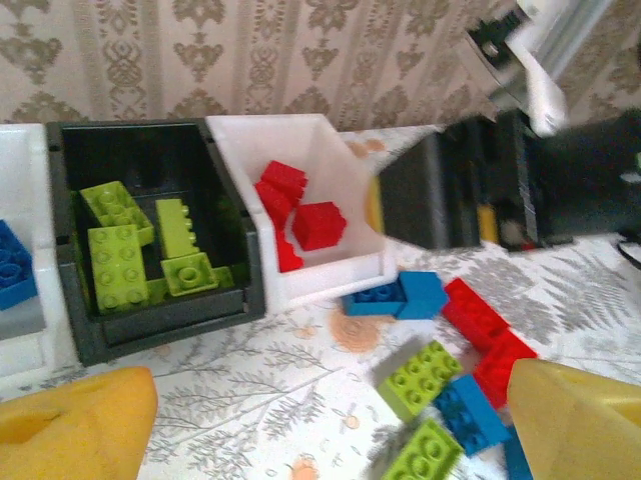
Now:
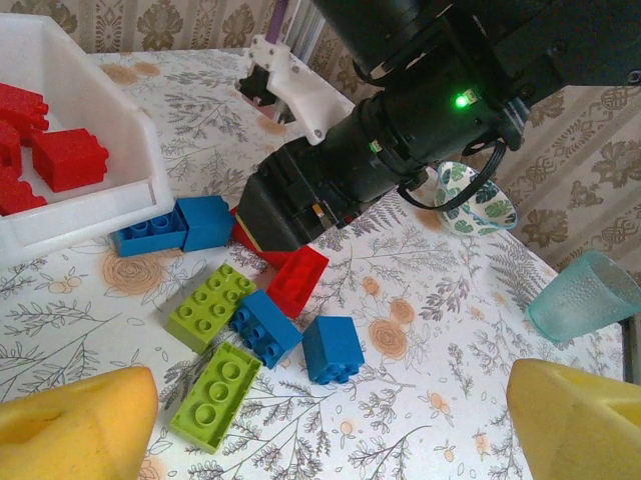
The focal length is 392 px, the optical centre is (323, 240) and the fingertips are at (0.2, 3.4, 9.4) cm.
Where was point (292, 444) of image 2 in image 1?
out of view
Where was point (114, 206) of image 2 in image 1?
[352, 273]
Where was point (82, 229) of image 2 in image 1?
[329, 290]
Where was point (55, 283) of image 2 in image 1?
[298, 329]
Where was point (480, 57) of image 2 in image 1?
out of view
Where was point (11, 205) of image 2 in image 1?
[284, 264]
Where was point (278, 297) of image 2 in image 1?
[485, 385]
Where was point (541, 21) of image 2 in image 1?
out of view
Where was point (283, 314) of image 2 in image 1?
[489, 404]
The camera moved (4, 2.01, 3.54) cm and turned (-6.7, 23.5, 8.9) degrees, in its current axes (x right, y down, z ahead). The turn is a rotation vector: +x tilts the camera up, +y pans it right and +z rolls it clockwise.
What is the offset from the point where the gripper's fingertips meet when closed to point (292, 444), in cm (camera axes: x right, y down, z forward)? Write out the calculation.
In image 1: out of view, so can't triangulate
Depth ≈ 25.6 cm
Right of the camera ≈ -2.0 cm
Down from the camera ≈ 13.5 cm
From the fingertips = (right, down, depth) − fingertips = (-2.0, 13.5, 25.6) − (0.2, 3.4, 9.4) = (-2.2, 10.1, 16.2) cm
Would the fingertips close on that exact spot? no
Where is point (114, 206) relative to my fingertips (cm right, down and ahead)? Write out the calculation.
In image 1: (352, 273)
Lens distortion: small
Without the rotation = (352, 273) rotated by (6.7, -23.5, -8.9) degrees = (188, 235)
Shift in x = 188 − 114 = 74 px
Pixels from centre = 188 − 323 = -135 px
Depth = (focal length × move right − pixels from centre × move ahead) / shift = (392 × 4 − (-135) × 3.54) / 74 = (1568 − (-477.9)) / 74 = 2045.9 / 74 = 27.6 cm
Right of the camera ≈ -14.9 cm
Down from the camera ≈ -2.4 cm
From the fingertips = (right, down, depth) − fingertips = (-14.9, -2.4, 27.6) − (0.2, 3.4, 9.4) = (-15.1, -5.8, 18.2) cm
Would the fingertips close on that exact spot? no
